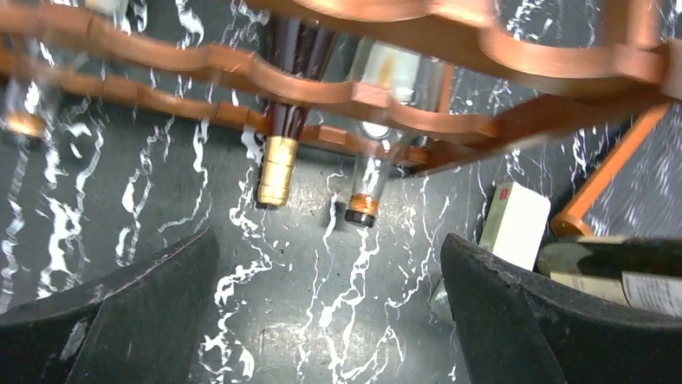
To line the gold foil cap at column 282, row 146 up vertically with the wine bottle at column 644, row 273 in the picture, must the gold foil cap at column 282, row 146 slide to the left?
No

Suppose the gold foil cap at column 282, row 146 were carried across to the other side of the gripper. Would the gripper then be to the left of it, as the camera sees it?
Yes

Because of the wine bottle at column 644, row 273, which side of the frame is the risky lane, left or right?
Right

If a banner gradually covered the image from the bottom up, which of the gold foil cap at column 282, row 146 or the wine bottle at column 644, row 273 would be hidden first?
The wine bottle

Does dragging the rack at column 603, row 82 leftward take it away from the middle of the image?
No

